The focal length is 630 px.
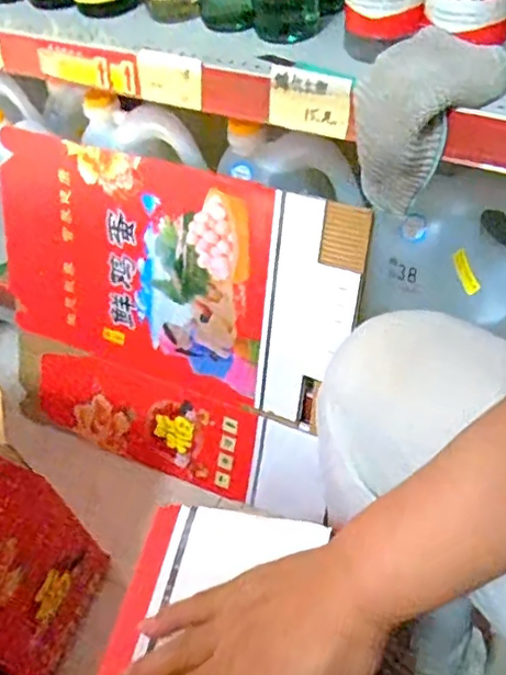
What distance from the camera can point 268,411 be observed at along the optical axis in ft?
2.639

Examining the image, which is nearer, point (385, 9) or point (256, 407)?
point (385, 9)

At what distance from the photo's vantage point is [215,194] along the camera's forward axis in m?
0.706

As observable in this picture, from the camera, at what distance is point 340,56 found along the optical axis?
600mm

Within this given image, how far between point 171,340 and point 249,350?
114mm

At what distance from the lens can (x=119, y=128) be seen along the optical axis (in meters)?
0.784

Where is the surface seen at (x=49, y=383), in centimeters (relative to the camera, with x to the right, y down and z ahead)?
(-29.2, 6.4, 94.8)

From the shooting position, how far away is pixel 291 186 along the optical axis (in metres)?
0.695

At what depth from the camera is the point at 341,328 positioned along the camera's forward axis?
2.332 feet

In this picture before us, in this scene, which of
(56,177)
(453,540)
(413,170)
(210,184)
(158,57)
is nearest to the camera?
(453,540)

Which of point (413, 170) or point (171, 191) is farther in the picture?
point (171, 191)

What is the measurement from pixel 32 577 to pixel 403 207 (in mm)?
514

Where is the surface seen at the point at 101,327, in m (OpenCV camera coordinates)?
(-0.203, -0.015, 0.872)

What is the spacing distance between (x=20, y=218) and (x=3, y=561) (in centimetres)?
44.1

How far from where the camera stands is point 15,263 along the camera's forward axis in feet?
2.935

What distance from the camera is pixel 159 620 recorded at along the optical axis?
1.317 ft

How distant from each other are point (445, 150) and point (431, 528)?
0.315m

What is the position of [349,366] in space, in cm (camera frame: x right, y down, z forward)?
(7.1, 2.0, 46.4)

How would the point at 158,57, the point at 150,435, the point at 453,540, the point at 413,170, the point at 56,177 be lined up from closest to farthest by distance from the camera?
the point at 453,540
the point at 413,170
the point at 158,57
the point at 56,177
the point at 150,435

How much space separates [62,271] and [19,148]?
166mm

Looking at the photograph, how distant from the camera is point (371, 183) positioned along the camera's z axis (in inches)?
21.64

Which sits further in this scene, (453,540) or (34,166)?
(34,166)

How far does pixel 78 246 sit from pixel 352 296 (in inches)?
14.71
